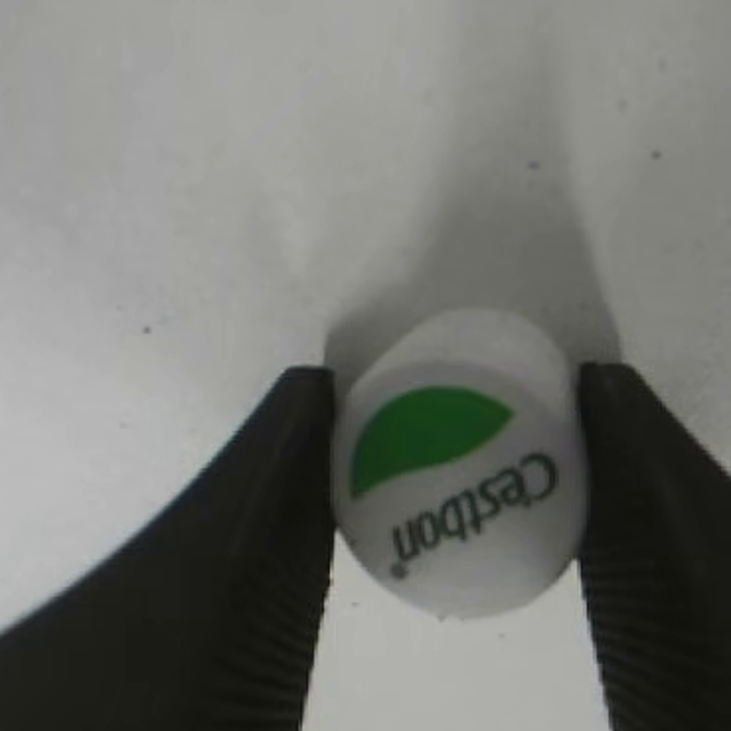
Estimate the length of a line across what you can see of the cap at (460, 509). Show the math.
True size: about 3.5 cm
Endpoints: (460, 311), (460, 619)
Size in pixels = 619 - 311 = 308 px
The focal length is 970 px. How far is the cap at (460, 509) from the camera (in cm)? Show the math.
Depth = focal length * true size / size in pixels = 970 * 3.5 / 308 = 11.0 cm
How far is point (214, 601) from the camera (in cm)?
7.2
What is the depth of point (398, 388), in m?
0.108
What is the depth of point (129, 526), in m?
0.130
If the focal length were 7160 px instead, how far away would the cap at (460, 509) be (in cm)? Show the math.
Depth = focal length * true size / size in pixels = 7160 * 3.5 / 308 = 81.4 cm
